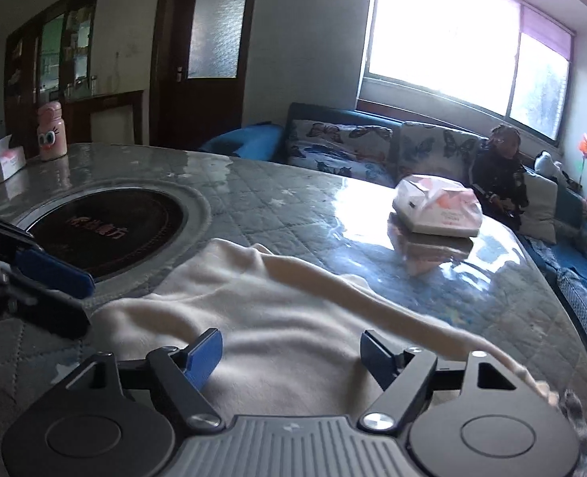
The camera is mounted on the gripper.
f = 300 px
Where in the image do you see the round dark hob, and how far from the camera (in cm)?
<104, 230>, 29.5 centimetres
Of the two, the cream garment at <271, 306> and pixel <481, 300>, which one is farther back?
pixel <481, 300>
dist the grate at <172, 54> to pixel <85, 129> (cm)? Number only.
Not found
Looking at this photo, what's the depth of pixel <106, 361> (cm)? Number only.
7.5
